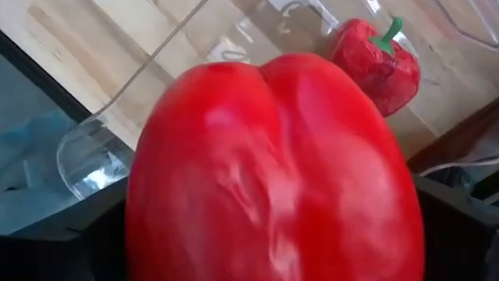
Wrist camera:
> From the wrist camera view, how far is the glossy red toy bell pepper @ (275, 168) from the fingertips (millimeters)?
46 millimeters
